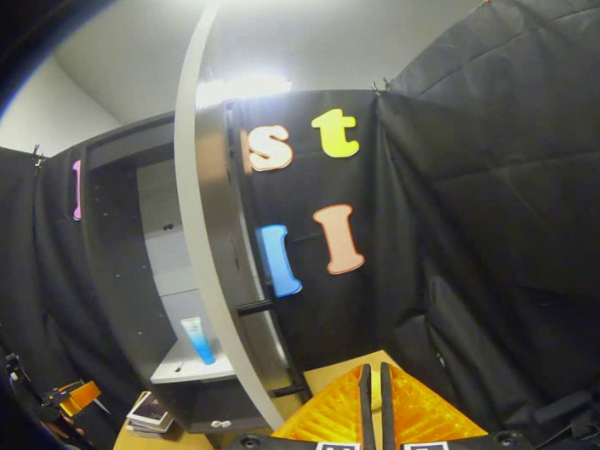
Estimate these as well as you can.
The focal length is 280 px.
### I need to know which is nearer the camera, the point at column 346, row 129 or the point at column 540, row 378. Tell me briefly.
The point at column 540, row 378, it seems.

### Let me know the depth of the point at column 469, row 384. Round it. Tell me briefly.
Close to 28 inches.

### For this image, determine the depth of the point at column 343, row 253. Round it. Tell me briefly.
I'd estimate 43 inches.

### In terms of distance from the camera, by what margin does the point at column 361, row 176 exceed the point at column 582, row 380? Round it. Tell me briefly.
34 inches farther.

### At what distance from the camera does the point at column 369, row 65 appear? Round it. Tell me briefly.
That's 48 inches.

